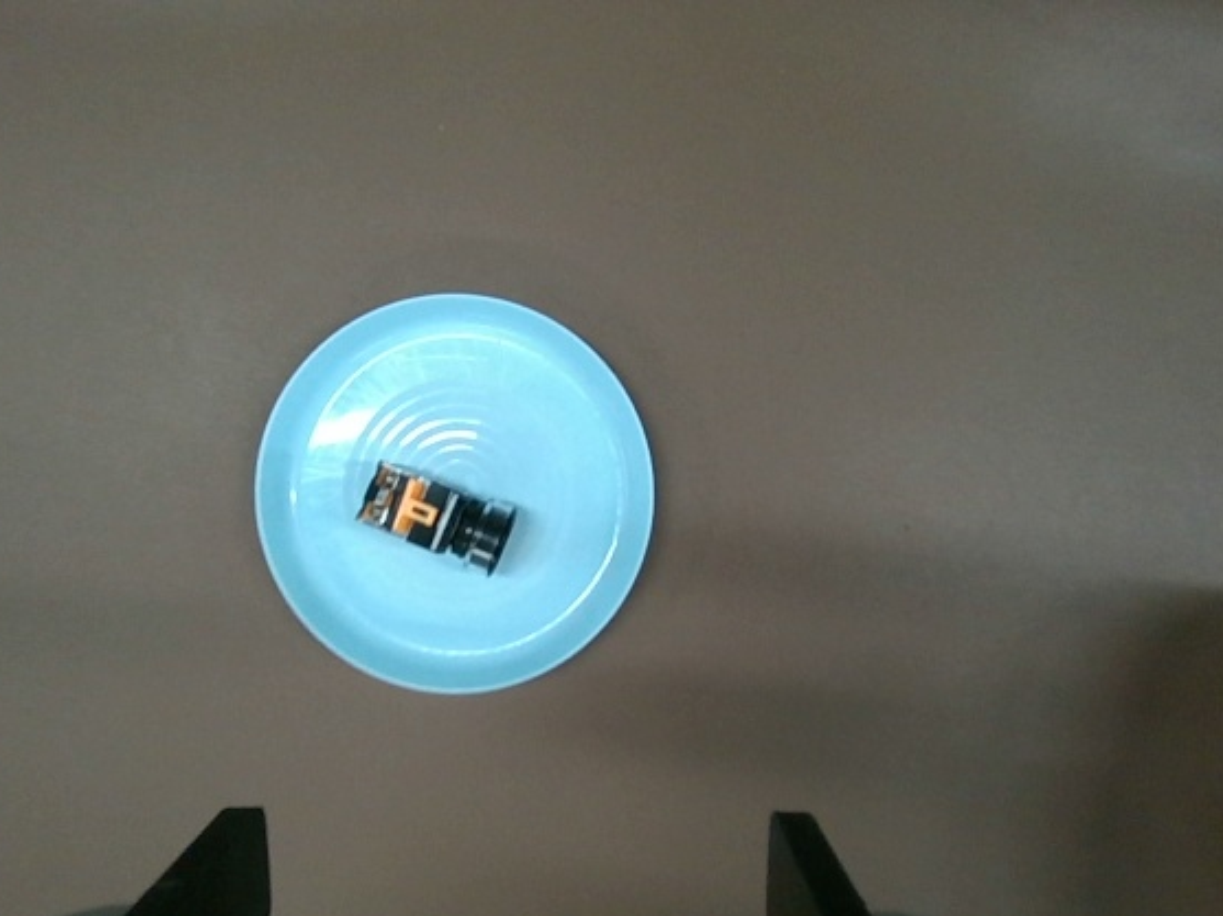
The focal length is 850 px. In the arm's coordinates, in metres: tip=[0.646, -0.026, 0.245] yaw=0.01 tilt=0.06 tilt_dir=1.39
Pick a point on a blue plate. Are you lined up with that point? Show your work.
Blue plate: pixel (457, 638)
Where the gripper would land: (545, 651)
Gap right in the picture ~ -0.042 m
Gap up in the picture ~ 0.005 m
Picture right, in the arm's axes = (cos(yaw), sin(yaw)) = (cos(0.01), sin(0.01)) = (1.000, 0.010)
Picture up, in the arm's axes = (-sin(yaw), cos(yaw)) = (-0.010, 1.000)
Move = gap right * picture right + gap up * picture up = -0.042 * (1.000, 0.010) + 0.005 * (-0.010, 1.000) = (-0.042, 0.005) m
Goal = tip + move = (0.646, -0.026) + (-0.042, 0.005) = (0.604, -0.021) m
Distance to move = sqrt((-0.042)**2 + 0.005**2) = 0.042 m
Lined up (within 0.02 m)? 0.042 >= 0.02, so no
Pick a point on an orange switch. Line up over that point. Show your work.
Orange switch: pixel (435, 517)
Where the gripper would land: (545, 651)
Gap right in the picture ~ -0.045 m
Gap up in the picture ~ 0.064 m
Picture right, in the arm's axes = (cos(yaw), sin(yaw)) = (cos(0.01), sin(0.01)) = (1.000, 0.010)
Picture up, in the arm's axes = (-sin(yaw), cos(yaw)) = (-0.010, 1.000)
Move = gap right * picture right + gap up * picture up = -0.045 * (1.000, 0.010) + 0.064 * (-0.010, 1.000) = (-0.046, 0.064) m
Goal = tip + move = (0.646, -0.026) + (-0.046, 0.064) = (0.600, 0.038) m
Distance to move = sqrt((-0.046)**2 + 0.064**2) = 0.079 m
Lined up to begin with (within 0.02 m)? 0.079 >= 0.02, so no
